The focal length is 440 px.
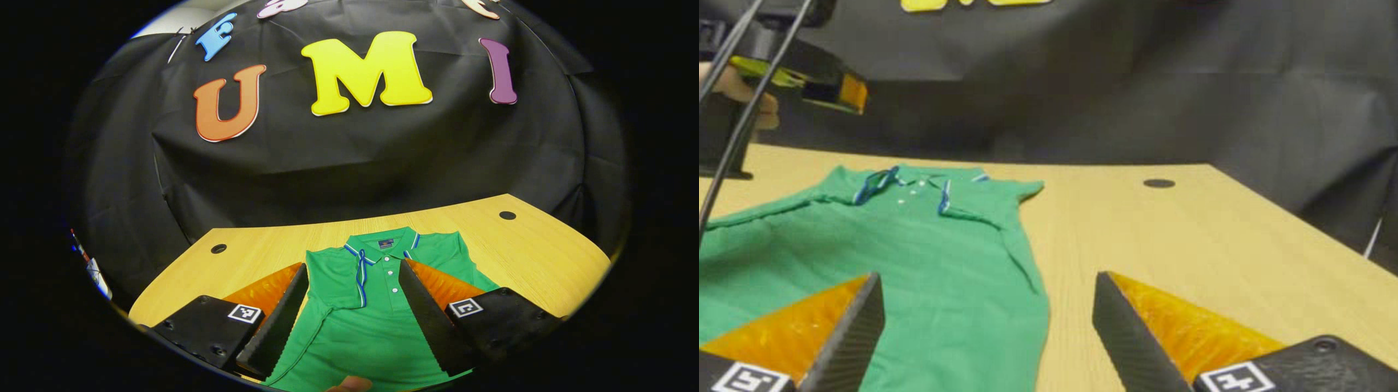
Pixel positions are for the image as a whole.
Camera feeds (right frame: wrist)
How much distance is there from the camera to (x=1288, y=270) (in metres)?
0.39

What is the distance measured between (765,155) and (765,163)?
9.6 cm

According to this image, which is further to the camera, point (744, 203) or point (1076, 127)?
point (1076, 127)

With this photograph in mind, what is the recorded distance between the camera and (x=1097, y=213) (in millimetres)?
576

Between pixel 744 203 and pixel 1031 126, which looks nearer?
pixel 744 203

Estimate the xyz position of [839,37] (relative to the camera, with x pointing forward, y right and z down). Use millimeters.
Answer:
(813, -473, -390)

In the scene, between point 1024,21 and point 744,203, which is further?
point 1024,21

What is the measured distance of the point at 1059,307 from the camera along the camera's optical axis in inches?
14.05

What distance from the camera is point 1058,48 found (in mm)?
778

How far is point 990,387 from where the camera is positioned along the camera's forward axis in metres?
0.25

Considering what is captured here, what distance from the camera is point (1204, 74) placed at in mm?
764

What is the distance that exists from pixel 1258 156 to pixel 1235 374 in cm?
80.1

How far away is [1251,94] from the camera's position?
75.2cm

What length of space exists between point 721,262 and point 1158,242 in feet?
1.55

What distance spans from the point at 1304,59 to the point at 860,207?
82.3cm

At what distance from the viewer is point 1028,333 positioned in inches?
12.56

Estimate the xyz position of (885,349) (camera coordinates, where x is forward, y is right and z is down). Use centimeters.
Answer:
(28.5, -11.3, 13.7)
